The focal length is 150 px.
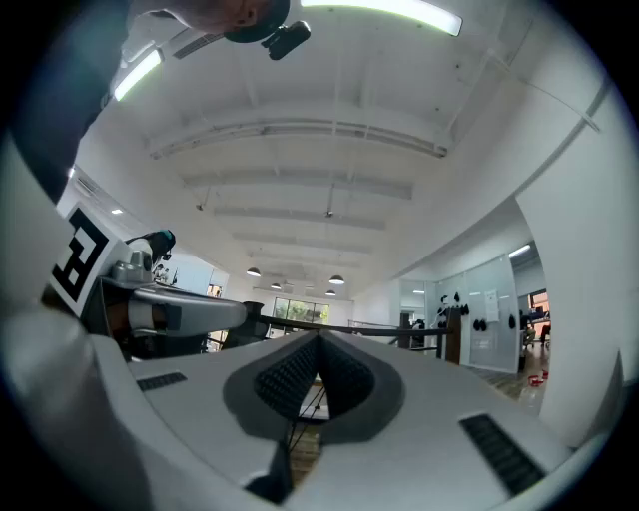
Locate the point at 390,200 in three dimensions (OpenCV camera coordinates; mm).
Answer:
(1676, -1399, 3326)

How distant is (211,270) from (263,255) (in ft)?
8.850

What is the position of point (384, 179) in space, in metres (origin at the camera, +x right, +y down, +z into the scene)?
(1.323, -1.648, 2.804)

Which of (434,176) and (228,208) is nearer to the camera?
(434,176)

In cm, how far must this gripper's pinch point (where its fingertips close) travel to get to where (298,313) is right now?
785.0

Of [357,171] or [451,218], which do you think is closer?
[451,218]

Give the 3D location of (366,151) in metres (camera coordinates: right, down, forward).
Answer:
(0.803, -1.896, 2.286)

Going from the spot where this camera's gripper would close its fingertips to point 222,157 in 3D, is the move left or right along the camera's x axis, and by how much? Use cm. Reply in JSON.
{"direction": "left", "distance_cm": 214.1}

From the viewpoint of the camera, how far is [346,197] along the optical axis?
349.0 centimetres

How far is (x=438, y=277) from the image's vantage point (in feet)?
13.637

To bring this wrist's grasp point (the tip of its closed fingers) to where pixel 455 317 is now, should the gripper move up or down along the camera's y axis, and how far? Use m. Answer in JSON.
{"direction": "down", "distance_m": 0.752}

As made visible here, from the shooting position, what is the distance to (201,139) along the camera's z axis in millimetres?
1901

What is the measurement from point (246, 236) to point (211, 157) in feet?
11.685

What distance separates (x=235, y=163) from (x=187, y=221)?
3.514 m

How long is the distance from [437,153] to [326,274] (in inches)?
259.77

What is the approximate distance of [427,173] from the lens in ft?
7.452

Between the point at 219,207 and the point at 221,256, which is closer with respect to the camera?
the point at 219,207

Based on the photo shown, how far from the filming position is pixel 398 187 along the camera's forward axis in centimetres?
292.2

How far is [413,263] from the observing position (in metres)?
2.707

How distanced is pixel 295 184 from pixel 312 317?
20.576 feet

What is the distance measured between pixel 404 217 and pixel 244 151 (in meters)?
3.779

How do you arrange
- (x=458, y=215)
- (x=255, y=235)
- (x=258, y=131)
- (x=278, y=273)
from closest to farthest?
(x=458, y=215)
(x=258, y=131)
(x=255, y=235)
(x=278, y=273)

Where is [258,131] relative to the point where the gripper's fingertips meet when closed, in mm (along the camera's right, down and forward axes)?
(-1012, -2085, 1777)

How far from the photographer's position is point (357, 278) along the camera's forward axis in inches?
290.92

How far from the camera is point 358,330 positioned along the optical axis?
1.516m

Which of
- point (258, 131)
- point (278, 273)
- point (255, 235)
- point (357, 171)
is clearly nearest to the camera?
point (258, 131)

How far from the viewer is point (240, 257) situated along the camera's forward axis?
677.1 centimetres
